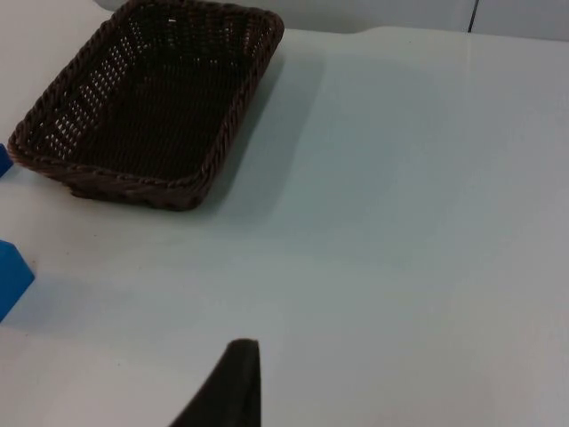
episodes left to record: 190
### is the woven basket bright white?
No, it's dark brown.

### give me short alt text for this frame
Wrist camera view of a woven container on a light table.

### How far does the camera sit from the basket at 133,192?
0.477 meters.

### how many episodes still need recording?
190 episodes

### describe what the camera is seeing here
A dark brown woven basket sits empty on a pale tabletop, with blue objects at the left edge and a black gripper part at the bottom.

